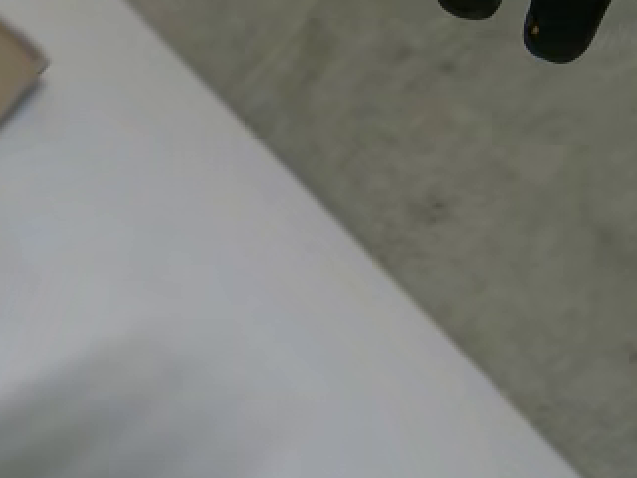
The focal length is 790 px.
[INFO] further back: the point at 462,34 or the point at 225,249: The point at 462,34
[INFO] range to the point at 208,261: 21.1 inches
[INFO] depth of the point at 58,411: 14.2 inches
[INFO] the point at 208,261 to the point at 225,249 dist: 1.3 inches
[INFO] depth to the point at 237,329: 19.8 inches
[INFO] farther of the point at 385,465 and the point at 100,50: The point at 100,50
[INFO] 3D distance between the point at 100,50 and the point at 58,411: 16.0 inches
